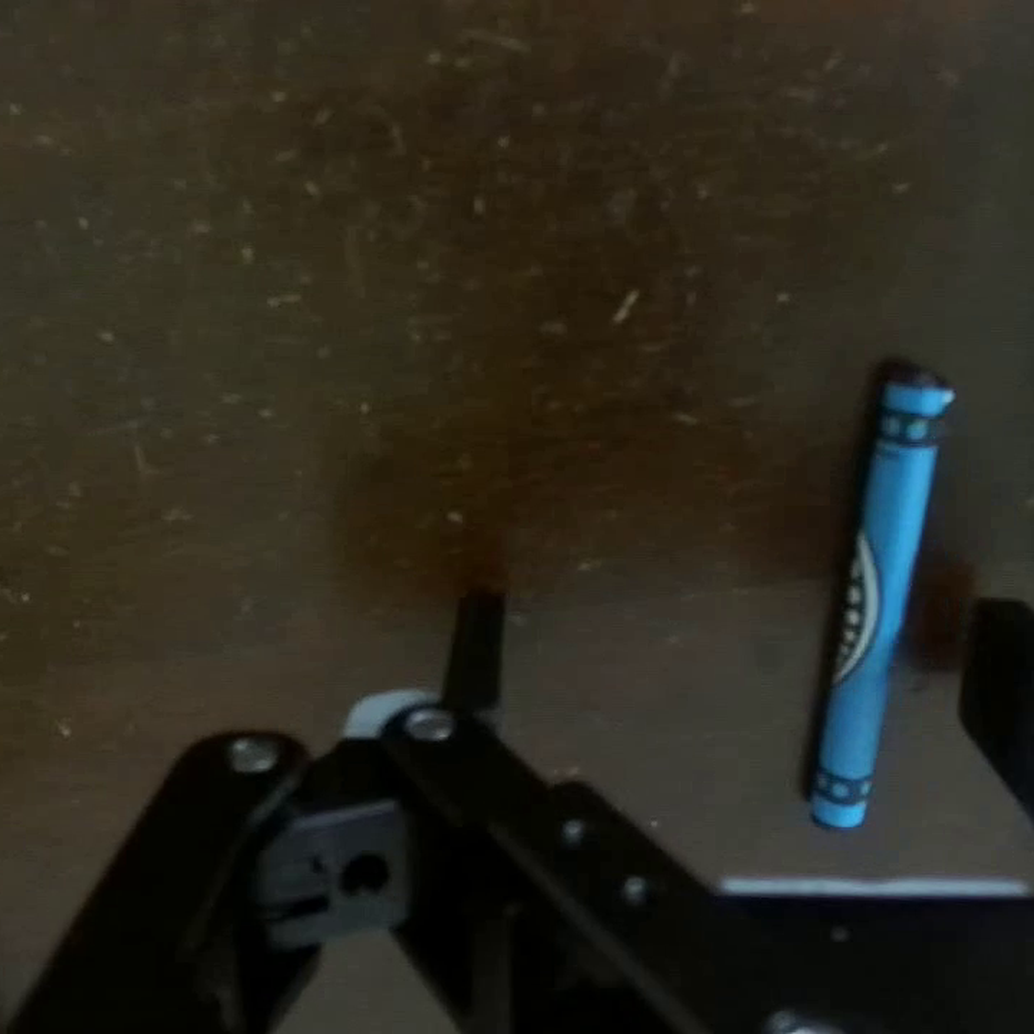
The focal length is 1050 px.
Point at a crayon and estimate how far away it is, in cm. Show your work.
Position in the image: (876, 603)
Endpoints: (825, 827), (919, 370)
Span in the image = √((919 − 825)² + (827 − 370)²) = 467 px
True span ≈ 7.7 cm
Distance = focal length × true span / span in the image = 1050 × 7.7 / 467 = 17.3 cm
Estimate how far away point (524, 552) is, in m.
0.160
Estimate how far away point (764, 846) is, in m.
0.179
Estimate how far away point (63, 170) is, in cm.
14.0
